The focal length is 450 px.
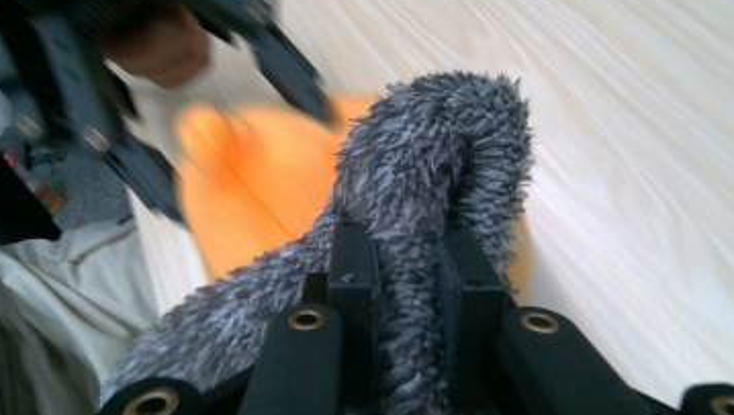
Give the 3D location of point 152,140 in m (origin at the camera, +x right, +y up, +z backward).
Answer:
(-0.143, 0.045, -0.292)

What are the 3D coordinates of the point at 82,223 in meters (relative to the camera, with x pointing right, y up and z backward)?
(-0.712, -0.041, -1.084)

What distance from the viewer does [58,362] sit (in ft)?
0.986

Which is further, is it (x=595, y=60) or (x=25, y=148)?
(x=25, y=148)

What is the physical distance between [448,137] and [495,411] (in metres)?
0.061

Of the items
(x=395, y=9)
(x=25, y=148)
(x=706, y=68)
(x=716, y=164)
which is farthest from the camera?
(x=25, y=148)

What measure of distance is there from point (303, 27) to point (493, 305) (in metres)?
0.305

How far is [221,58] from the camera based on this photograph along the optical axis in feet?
1.064

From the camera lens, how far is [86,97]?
0.142 meters

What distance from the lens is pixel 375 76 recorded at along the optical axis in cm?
29.6

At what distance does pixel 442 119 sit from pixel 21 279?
1.232 feet

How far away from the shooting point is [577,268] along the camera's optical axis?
216mm

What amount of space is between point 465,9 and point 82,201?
1.140 m

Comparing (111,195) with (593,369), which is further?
(111,195)

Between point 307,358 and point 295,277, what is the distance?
0.120 feet

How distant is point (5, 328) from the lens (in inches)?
12.04

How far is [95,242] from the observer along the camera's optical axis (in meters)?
0.374

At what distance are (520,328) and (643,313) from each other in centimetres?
16.9

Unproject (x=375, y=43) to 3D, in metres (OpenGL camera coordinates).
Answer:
(0.005, 0.114, -0.312)

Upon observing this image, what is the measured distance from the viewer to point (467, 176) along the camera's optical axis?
113mm

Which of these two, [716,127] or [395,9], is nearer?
[716,127]

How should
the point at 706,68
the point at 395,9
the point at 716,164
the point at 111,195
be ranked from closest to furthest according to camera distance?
the point at 716,164 < the point at 706,68 < the point at 395,9 < the point at 111,195

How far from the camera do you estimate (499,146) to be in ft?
0.383
